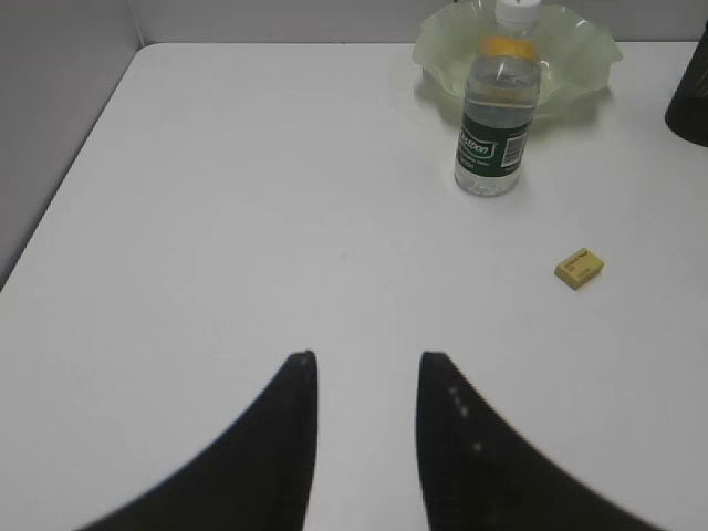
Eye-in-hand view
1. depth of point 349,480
About 33.5cm
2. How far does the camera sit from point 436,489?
About 9.7cm
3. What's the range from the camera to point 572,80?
About 60.9cm
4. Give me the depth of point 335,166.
About 53.3cm
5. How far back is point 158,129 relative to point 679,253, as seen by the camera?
About 12.3cm
